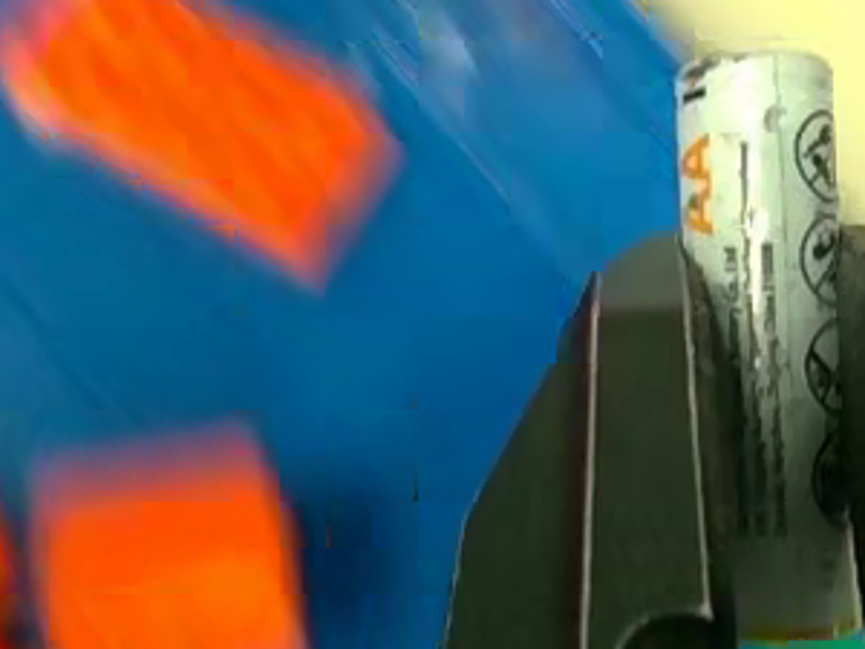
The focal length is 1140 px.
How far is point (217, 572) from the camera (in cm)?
16.2
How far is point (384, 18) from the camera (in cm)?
22.0
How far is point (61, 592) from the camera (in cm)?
15.9
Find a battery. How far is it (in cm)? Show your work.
Pixel: (759, 171)
Endpoints: (751, 52), (783, 640)
Size in the image = sqrt((783 - 751)**2 + (640 - 52)**2) = 589 px
Actual size ~ 4.4 cm
Distance = focal length * actual size / size in the image = 1140 * 4.4 / 589 = 8.5 cm
